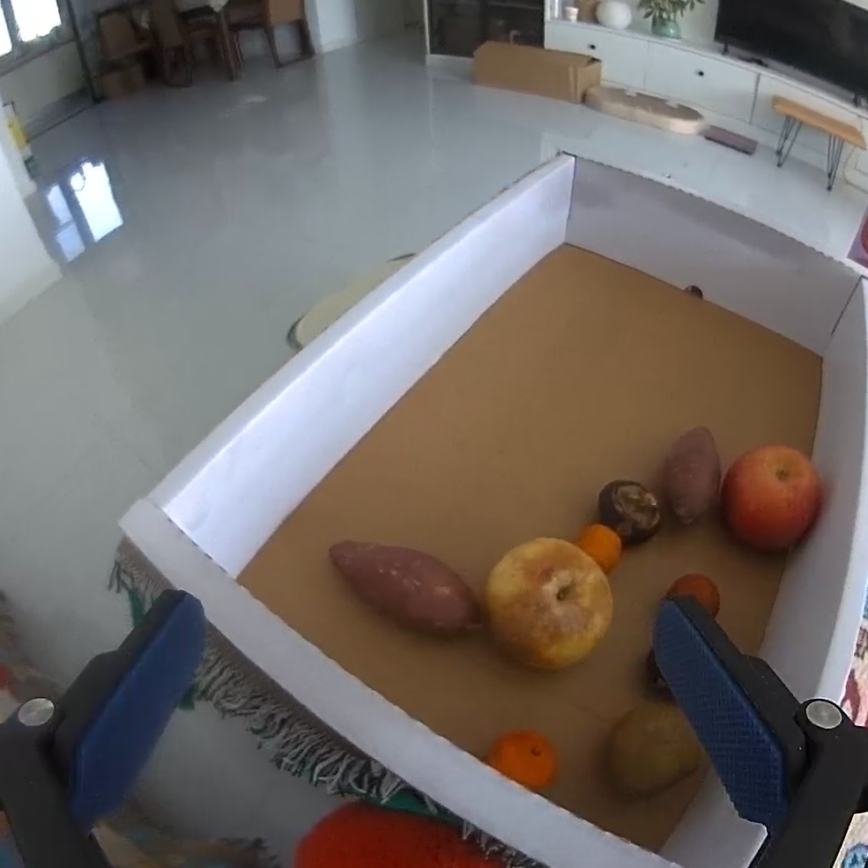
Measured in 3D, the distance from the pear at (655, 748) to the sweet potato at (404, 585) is 15.0 centimeters.
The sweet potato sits 26.8 centimeters from the camera.
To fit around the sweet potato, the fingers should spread 4.0 centimeters.
